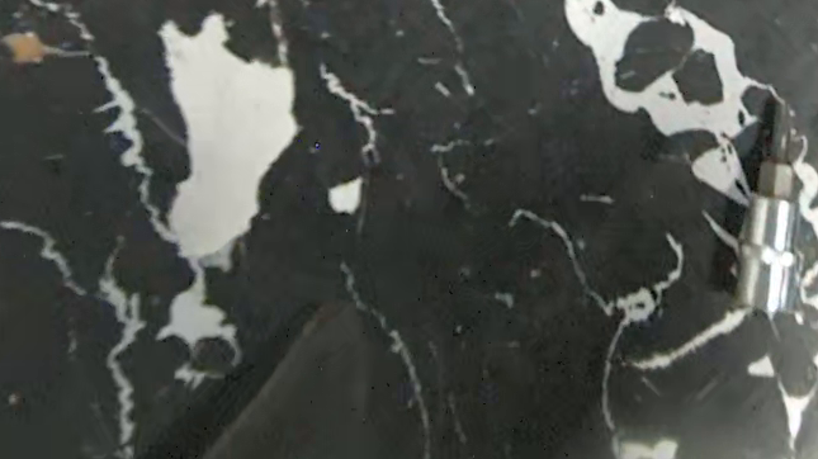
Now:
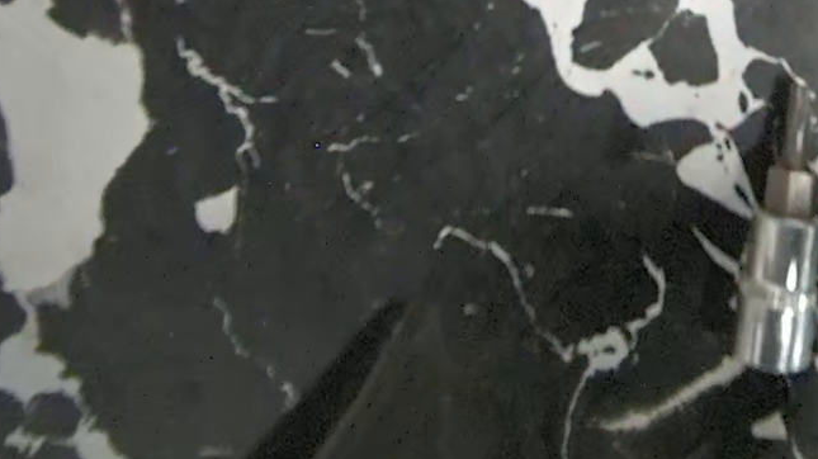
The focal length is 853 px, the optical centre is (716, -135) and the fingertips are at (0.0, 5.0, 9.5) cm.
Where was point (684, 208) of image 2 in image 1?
[697, 197]
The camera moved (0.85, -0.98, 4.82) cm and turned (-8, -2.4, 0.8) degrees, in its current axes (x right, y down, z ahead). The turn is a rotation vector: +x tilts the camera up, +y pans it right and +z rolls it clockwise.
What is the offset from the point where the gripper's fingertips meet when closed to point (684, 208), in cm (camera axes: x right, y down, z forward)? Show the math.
In image 1: (697, 197)
Lens distortion: small
Corrected for the turn = (697, 197) rotated by (8, 2.4, -0.8) degrees = (736, 66)
Disparity in y = 66 - 208 = -142 px
Pixels from centre = 66 - (-135) = 201 px
Depth = (focal length * move down - pixels from centre * move ahead) / disparity = (853 * (-0.98) - 201 * 4.82) / (-142) = (-835.94 - 968.82) / (-142) = -1804.76 / (-142) = 12.7 cm
Right of the camera ≈ -0.5 cm
Down from the camera ≈ 4.8 cm
From the fingertips = (right, down, depth) - fingertips = (-0.5, 4.8, 12.7) - (0.0, 5.0, 9.5) = (-0.5, -0.2, 3.2) cm
Is that point where the fingertips would close? no
